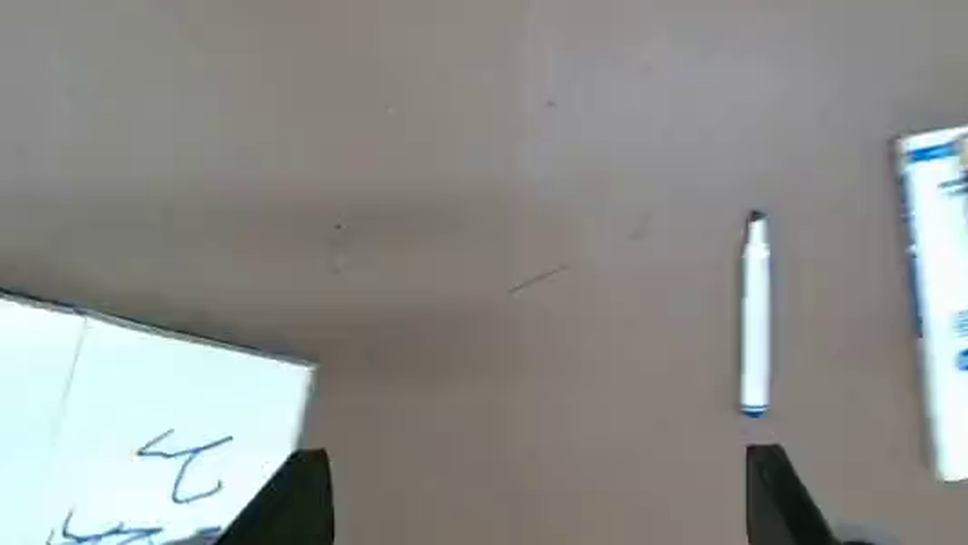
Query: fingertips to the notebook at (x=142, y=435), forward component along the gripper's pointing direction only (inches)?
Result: around 10.5 inches
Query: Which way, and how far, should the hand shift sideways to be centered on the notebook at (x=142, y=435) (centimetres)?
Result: left by 26.8 centimetres
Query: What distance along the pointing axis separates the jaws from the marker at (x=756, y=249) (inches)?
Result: around 12.1 inches
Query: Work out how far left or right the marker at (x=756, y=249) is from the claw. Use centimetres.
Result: right by 12.1 centimetres
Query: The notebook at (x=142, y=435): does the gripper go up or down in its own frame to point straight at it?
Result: down
